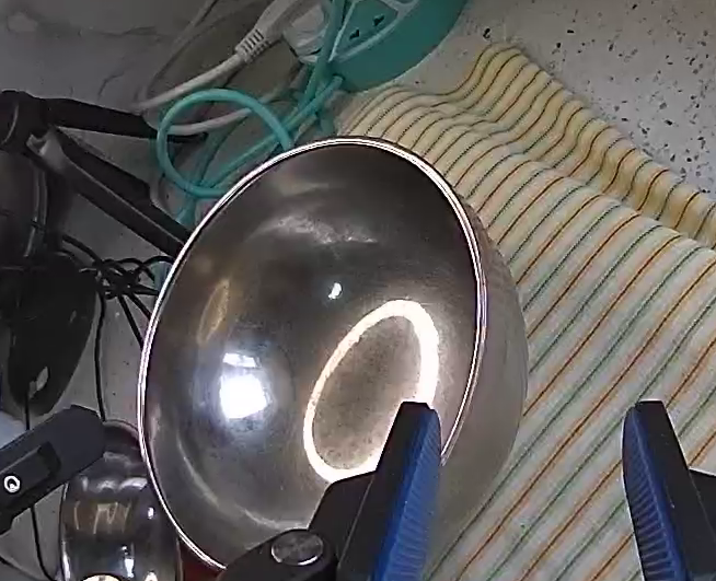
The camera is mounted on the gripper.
Depth of the large bowl located at (318,340) from the viewer? Write "NOT_FOUND" for anything that's not in the picture. Answer: Along the camera's viewing axis, the large bowl located at (318,340) is 23.1 cm out.
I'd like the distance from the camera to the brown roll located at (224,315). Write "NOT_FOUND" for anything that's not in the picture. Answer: NOT_FOUND
For the log: distance between the point at (163,489) and the point at (324,303)? Answer: Going straight from the point at (163,489) to the point at (324,303) covers 8.6 cm.
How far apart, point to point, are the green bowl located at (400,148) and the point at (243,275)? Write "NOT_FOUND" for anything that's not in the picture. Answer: NOT_FOUND
